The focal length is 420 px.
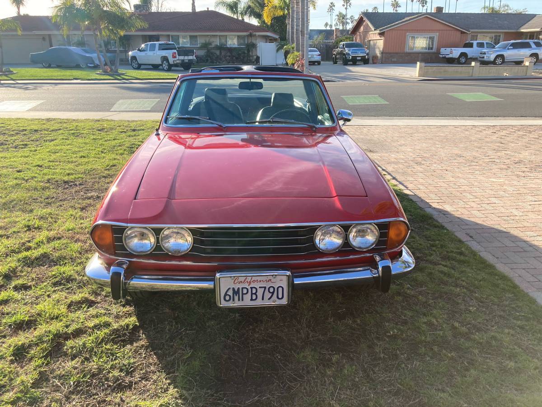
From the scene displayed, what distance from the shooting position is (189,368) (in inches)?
94.2

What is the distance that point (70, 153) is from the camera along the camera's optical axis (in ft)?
22.7

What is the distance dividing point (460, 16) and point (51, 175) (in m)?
46.4

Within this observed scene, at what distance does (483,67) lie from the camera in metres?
22.3

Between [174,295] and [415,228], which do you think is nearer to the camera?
[174,295]

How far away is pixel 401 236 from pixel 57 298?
2.43 metres

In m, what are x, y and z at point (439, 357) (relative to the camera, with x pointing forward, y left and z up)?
(2.47, -0.99, -0.91)

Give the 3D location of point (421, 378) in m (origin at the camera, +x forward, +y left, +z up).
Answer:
(2.32, -0.83, -0.97)

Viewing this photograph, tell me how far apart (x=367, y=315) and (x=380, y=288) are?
52 centimetres

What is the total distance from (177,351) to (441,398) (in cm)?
150

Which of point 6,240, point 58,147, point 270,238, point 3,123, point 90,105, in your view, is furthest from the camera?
point 90,105

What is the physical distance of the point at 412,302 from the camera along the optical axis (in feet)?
9.93

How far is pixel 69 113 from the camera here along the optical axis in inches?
443

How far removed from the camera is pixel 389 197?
2590mm

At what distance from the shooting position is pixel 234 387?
229cm

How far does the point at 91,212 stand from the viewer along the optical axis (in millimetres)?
4574

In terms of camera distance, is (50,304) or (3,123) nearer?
(50,304)

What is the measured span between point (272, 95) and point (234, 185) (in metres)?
1.95

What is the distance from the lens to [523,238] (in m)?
4.03

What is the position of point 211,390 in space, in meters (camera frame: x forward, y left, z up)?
(2.25, 0.32, -1.00)

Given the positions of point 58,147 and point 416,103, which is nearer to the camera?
point 58,147

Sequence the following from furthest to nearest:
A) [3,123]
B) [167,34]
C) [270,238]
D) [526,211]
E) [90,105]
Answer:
[167,34] → [90,105] → [3,123] → [526,211] → [270,238]

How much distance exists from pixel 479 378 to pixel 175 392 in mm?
1655
